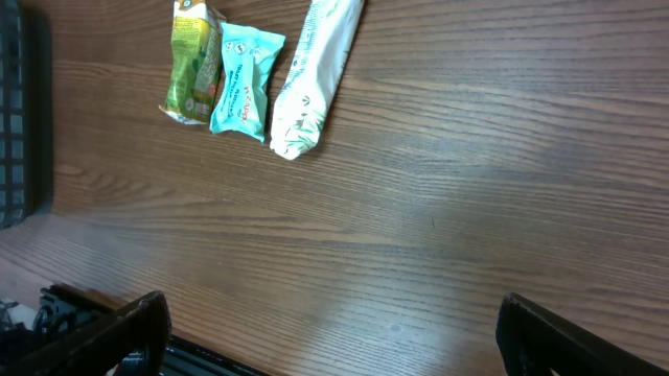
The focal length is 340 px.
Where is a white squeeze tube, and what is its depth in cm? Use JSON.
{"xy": [291, 111], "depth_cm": 35.7}
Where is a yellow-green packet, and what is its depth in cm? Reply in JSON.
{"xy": [186, 108], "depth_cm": 38.5}
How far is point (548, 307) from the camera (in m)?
0.311
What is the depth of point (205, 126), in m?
0.436
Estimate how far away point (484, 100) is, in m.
0.321
